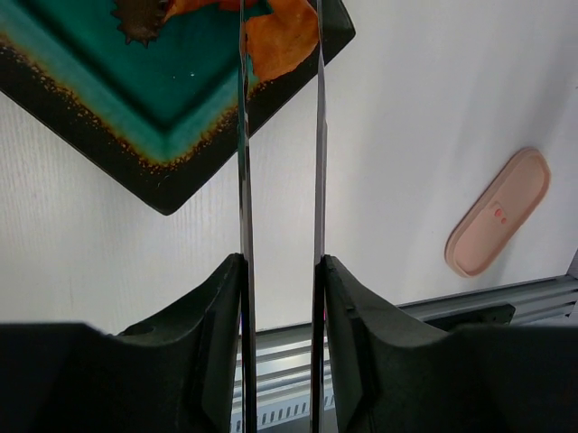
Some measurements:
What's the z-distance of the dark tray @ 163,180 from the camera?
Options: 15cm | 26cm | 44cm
26cm
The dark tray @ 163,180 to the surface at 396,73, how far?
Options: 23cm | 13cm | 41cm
23cm
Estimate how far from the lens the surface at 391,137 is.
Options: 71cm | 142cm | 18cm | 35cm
35cm
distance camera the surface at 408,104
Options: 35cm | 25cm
35cm
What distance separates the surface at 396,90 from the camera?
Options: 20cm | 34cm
34cm
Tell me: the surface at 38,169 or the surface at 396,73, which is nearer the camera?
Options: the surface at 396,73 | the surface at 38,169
the surface at 38,169
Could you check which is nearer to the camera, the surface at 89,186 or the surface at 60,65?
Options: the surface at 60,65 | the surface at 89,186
the surface at 60,65
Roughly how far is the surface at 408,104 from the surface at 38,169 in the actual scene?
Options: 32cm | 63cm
32cm
